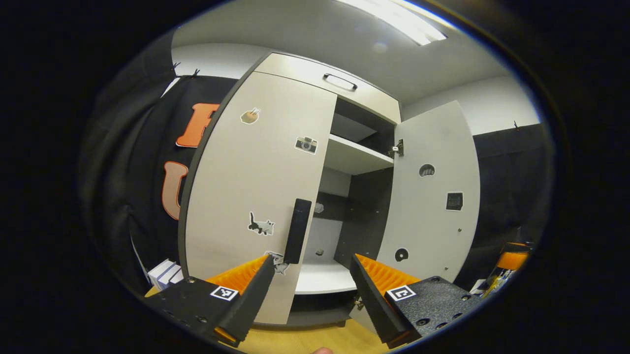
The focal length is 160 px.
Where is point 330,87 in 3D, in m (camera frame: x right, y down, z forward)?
(0.046, -0.296, 0.375)

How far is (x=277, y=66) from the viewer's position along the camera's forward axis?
0.34 meters

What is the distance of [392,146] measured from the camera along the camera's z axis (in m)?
0.46

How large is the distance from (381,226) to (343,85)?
1.664ft

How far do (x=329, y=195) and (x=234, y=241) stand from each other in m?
0.48

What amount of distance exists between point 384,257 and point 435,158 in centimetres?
33.0

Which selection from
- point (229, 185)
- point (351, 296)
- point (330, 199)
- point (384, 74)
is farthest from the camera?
point (384, 74)

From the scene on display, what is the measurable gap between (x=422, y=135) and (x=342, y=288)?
53.9 cm

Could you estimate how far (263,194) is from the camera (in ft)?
0.92

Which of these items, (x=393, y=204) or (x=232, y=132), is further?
(x=393, y=204)

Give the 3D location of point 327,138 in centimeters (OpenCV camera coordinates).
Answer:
(3.0, -10.6, 34.5)

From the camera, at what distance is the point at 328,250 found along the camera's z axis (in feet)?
2.14

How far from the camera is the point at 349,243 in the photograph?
568 mm

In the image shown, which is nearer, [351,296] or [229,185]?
[229,185]

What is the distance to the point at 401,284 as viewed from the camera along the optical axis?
72 millimetres

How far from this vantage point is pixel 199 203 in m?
0.23

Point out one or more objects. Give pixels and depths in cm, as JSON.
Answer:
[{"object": "pale shoe cabinet", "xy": [305, 74], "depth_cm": 35.9}, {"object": "black vertical handle", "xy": [298, 231], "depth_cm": 26.4}]

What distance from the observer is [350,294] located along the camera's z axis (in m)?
0.40
